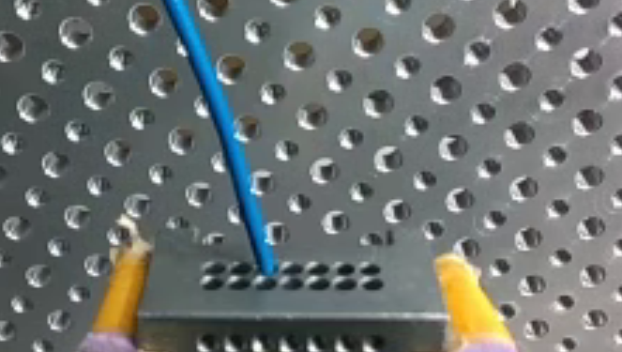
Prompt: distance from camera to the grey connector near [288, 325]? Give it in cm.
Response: 11.0 centimeters.

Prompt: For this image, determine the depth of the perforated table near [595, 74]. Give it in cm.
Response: 24.9 centimeters.

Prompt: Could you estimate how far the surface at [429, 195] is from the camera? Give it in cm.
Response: 26.9 centimeters.

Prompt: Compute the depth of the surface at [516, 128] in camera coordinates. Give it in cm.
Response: 26.2 centimeters.

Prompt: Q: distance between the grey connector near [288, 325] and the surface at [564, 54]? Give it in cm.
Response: 16.4 centimeters.

